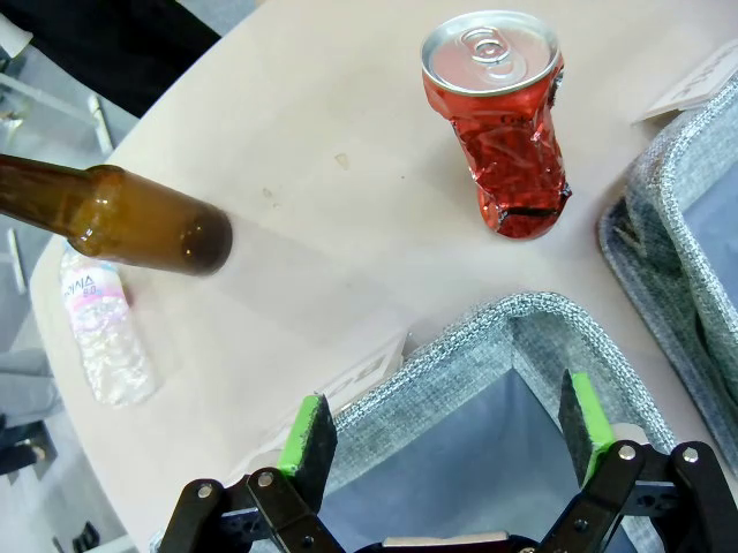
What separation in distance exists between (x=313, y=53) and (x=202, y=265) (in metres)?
0.18

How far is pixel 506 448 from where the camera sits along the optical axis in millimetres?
221

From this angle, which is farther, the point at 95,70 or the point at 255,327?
the point at 95,70

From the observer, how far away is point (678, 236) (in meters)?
0.12

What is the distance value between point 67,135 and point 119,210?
6.282ft

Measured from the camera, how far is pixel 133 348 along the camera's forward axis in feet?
1.02

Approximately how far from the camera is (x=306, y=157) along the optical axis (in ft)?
0.93

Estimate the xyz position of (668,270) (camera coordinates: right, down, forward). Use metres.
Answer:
(0.169, -0.007, 0.194)

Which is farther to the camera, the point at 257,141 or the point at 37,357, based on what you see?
the point at 37,357

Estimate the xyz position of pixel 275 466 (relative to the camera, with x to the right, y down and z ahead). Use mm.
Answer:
(-24, 47, 98)

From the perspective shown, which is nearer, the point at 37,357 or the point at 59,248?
the point at 59,248

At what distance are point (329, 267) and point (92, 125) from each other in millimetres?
1884

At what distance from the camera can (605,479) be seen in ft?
0.24

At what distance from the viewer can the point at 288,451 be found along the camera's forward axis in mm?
103

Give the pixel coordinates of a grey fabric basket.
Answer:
(497, 335)

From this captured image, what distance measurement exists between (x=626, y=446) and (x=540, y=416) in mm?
146

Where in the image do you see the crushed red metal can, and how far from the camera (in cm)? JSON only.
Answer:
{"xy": [502, 127], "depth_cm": 14.1}

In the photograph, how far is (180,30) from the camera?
962 mm

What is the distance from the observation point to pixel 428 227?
0.832 feet
